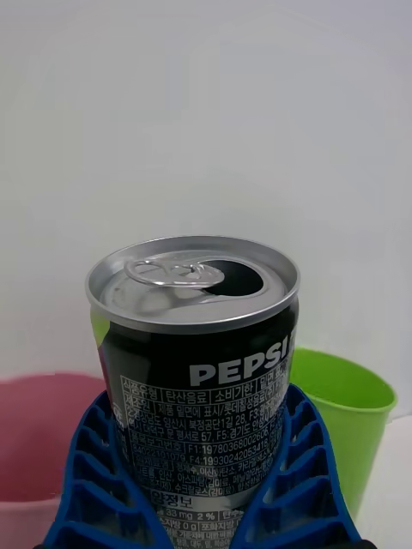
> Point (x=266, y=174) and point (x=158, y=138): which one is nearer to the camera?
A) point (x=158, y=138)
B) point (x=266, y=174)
A
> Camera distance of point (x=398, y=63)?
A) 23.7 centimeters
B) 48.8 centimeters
B
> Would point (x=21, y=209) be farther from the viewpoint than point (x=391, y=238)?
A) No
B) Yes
A
